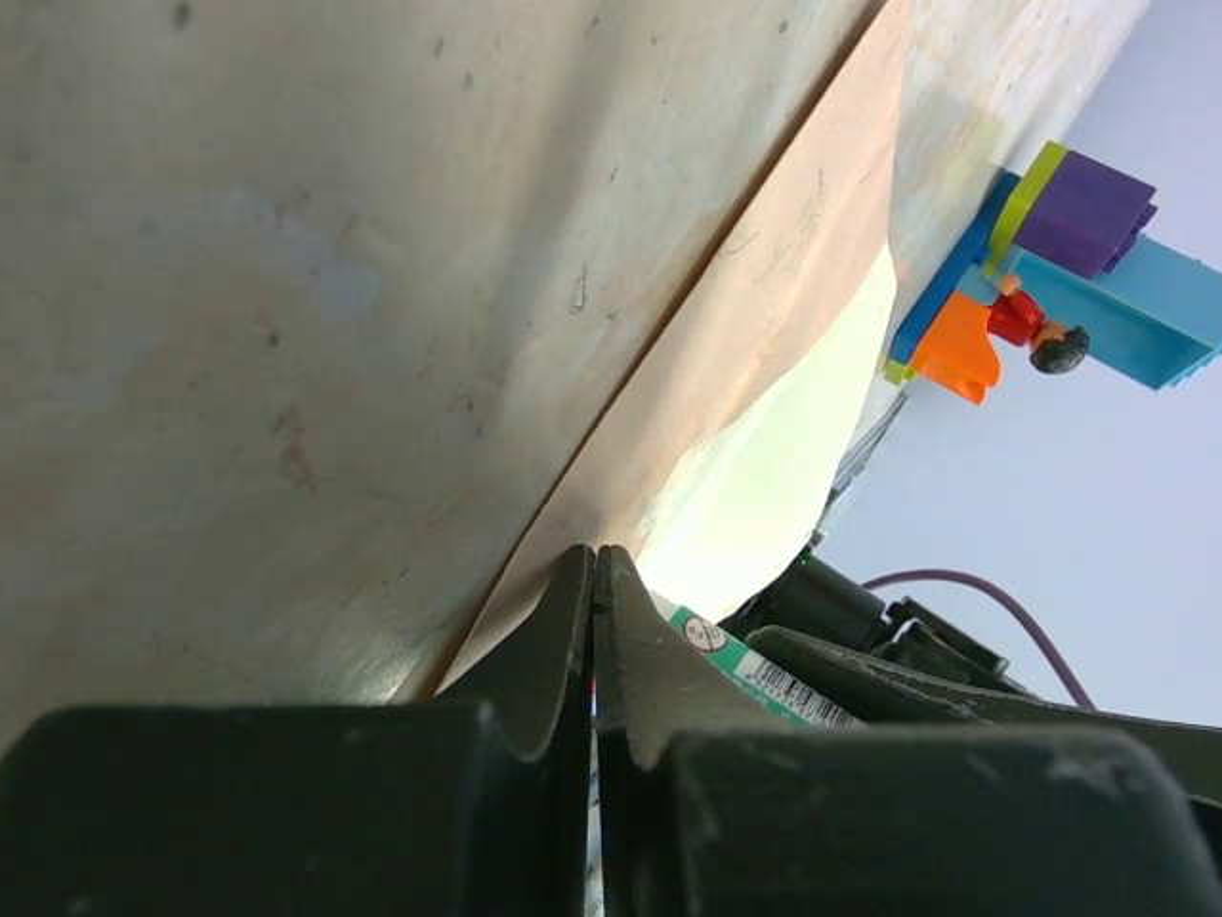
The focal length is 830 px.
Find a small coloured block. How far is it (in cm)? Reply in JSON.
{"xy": [1089, 214], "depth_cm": 34.5}
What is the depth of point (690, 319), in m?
0.125
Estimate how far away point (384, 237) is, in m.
0.061
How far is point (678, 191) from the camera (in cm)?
9.9
